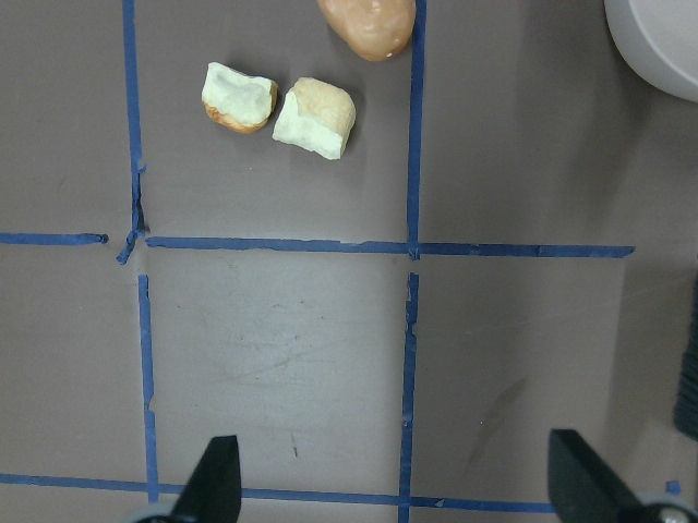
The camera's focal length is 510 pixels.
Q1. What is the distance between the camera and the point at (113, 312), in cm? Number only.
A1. 45.8

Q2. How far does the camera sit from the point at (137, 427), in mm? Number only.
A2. 475

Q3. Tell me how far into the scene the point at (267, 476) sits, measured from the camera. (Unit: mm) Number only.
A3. 476

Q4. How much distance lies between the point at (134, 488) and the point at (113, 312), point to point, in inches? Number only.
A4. 6.9

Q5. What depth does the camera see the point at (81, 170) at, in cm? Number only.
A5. 43.9

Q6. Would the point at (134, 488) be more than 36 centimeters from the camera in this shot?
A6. Yes.

